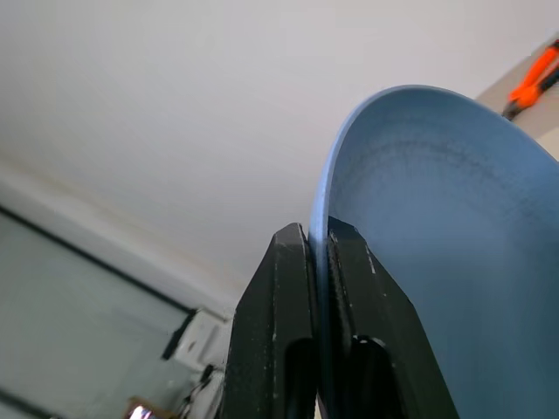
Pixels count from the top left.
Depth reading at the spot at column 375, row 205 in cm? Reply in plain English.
About 13.6 cm from the camera.
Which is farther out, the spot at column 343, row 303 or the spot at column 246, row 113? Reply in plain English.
Farther: the spot at column 246, row 113
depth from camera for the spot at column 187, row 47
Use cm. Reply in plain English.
It's roughly 77.6 cm from the lens.
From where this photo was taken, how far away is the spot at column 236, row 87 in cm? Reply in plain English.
Its depth is about 80.1 cm.
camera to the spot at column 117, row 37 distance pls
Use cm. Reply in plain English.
The depth is 80.7 cm.
